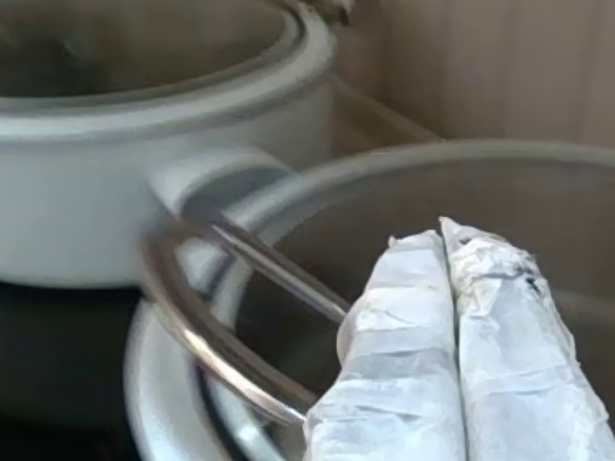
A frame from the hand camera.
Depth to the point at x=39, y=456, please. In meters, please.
0.449 m
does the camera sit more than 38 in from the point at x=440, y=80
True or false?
False
